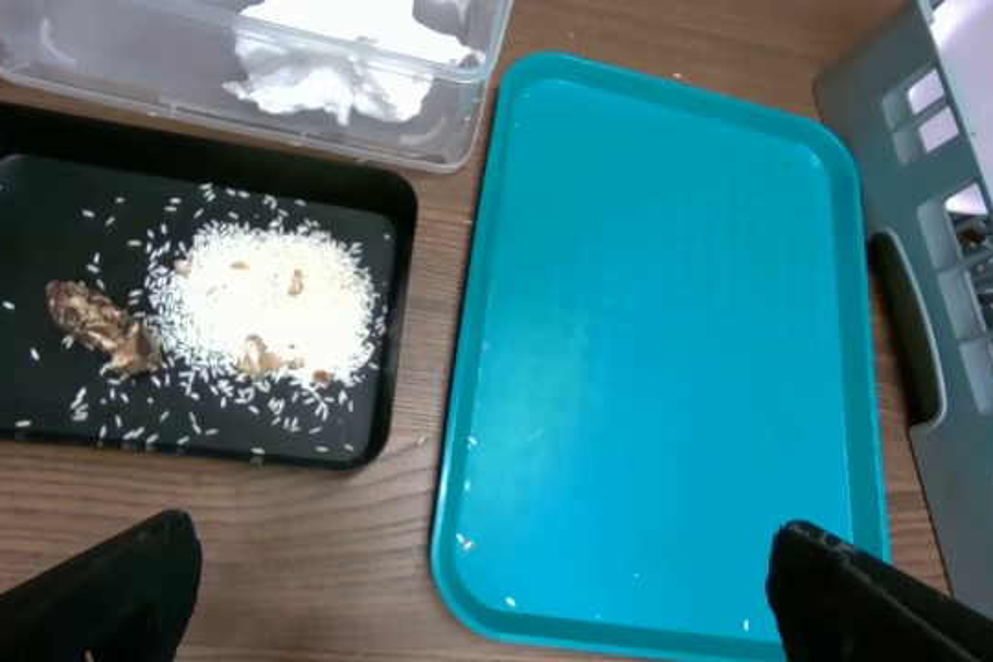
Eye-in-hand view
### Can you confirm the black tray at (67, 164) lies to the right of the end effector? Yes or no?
No

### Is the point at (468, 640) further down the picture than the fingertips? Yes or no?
Yes.

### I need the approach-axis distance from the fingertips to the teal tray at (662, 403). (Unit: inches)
Roughly 10.7 in ahead of the tips.

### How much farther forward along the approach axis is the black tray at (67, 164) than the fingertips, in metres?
That'd be 0.303 m.

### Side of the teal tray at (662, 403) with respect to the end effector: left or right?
Looks like right.

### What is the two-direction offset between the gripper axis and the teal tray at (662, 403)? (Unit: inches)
Move 4.7 in right and 5.9 in down.

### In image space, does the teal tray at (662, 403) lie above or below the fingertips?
In the photo, the teal tray at (662, 403) is above the fingertips.

